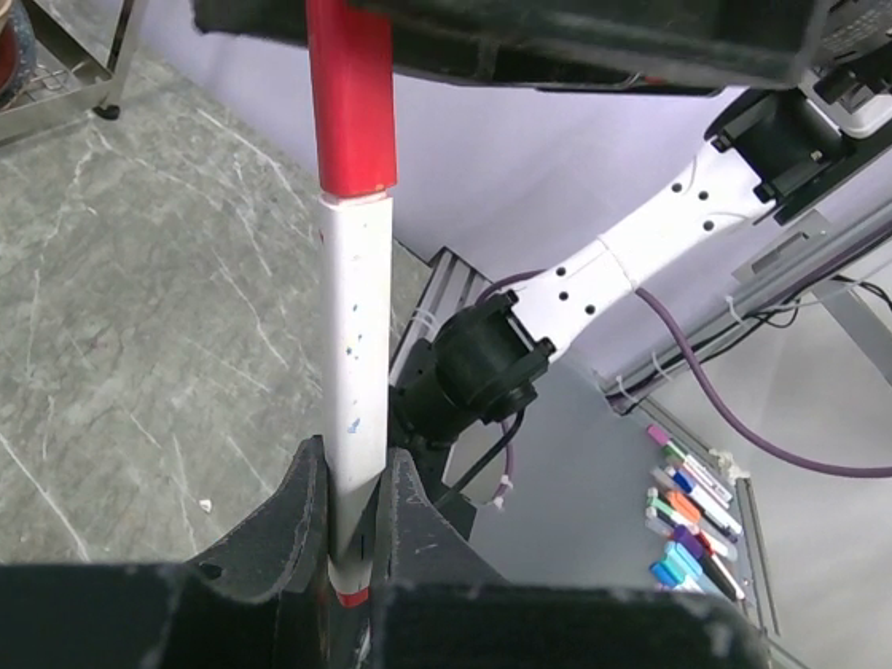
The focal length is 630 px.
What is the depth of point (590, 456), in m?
0.71
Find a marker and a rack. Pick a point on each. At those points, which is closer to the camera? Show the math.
Marker: pixel (714, 510), depth ≈ 78.2 cm
Rack: pixel (72, 83), depth ≈ 54.7 cm
Compare the depths: 54.7 < 78.2
Answer: rack
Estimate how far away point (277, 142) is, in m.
0.75
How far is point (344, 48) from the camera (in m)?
0.08
